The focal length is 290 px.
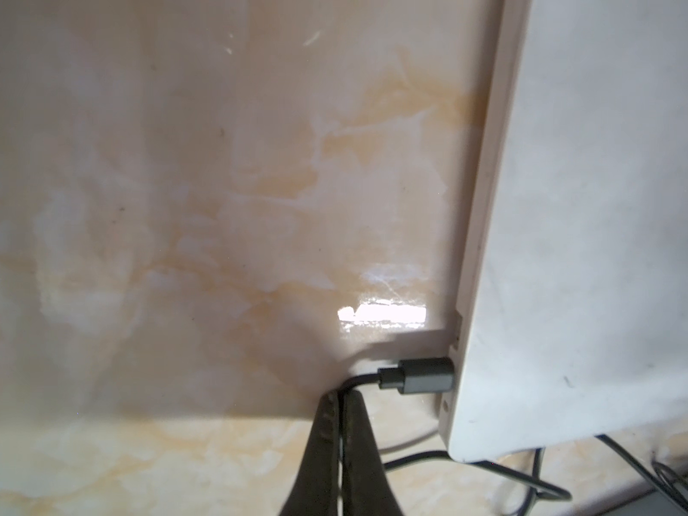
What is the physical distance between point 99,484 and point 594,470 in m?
0.212

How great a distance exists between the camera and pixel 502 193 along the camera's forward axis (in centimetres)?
6.4

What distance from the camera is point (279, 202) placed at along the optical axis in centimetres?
6.7

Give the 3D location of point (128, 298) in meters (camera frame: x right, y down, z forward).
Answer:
(-0.052, 0.009, 0.068)

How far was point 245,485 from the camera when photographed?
4.03 inches

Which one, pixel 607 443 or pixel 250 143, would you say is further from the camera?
pixel 607 443

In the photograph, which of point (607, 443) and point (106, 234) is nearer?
point (106, 234)

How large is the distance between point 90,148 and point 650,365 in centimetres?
16.8

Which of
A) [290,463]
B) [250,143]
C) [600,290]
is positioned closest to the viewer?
[250,143]

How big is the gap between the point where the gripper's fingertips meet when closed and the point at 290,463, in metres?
0.026

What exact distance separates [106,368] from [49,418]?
2.2 cm

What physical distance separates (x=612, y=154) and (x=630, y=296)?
0.043 meters

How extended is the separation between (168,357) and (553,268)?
103mm

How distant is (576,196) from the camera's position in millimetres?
68

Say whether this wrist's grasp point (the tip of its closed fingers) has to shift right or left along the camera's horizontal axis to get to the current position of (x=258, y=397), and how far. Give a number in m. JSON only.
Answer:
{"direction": "left", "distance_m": 0.023}

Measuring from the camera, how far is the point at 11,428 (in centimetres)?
7.6

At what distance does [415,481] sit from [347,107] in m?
0.134

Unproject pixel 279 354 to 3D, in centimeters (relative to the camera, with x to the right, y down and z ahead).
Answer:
(-1.9, 2.6, 8.4)

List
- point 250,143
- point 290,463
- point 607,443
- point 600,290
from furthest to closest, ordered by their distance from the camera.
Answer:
point 607,443 > point 290,463 > point 600,290 > point 250,143

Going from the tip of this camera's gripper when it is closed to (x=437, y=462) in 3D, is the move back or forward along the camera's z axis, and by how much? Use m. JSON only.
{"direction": "forward", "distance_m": 0.023}

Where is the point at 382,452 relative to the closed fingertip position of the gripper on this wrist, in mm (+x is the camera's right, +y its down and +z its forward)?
(17, 20, 13)

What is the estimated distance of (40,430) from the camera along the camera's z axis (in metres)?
0.078

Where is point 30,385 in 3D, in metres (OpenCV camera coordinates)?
(-0.080, 0.030, 0.072)

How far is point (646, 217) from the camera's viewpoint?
0.075 meters

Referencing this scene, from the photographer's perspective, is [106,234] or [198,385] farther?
[198,385]

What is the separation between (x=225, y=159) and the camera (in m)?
0.061

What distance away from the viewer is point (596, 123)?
62 mm
